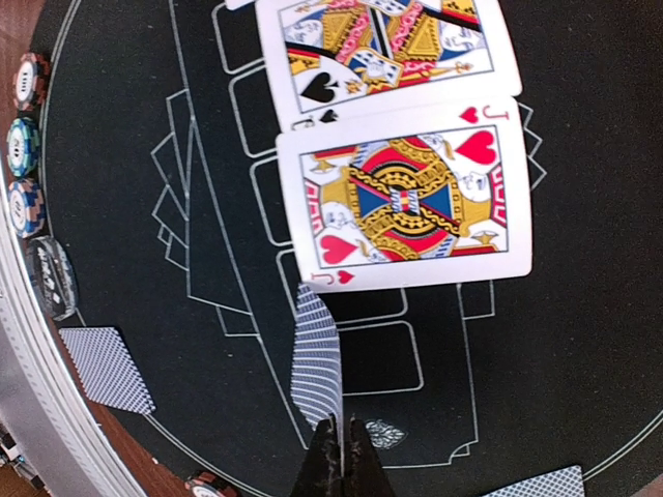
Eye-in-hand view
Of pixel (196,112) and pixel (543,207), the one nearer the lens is pixel (543,207).
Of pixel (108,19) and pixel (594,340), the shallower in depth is pixel (594,340).
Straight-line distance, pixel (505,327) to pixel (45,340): 13.4 in.
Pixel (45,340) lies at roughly 9.0 in from the camera.
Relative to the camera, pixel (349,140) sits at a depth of 4.6 in.
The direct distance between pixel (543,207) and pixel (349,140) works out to 2.8 in.
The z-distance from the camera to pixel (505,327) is 4.7 in.
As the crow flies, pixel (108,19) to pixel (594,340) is 10.7 in.
